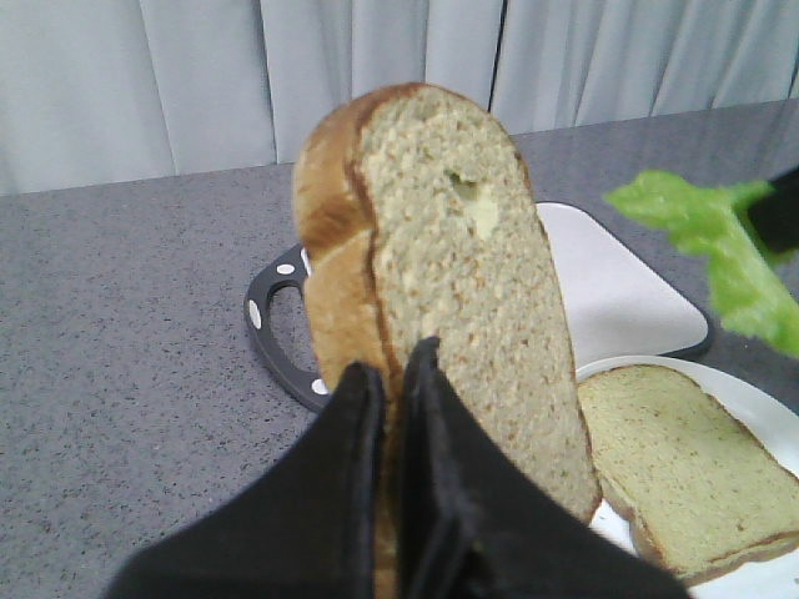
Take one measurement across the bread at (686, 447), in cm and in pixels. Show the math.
Physical size ≈ 14.0 cm
Edge pixels: (658, 365), (730, 569)
Size in pixels = √((730 - 658)² + (569 - 365)²) = 216 px
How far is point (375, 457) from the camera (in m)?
0.093
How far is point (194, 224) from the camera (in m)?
0.619
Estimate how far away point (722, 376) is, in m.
0.430
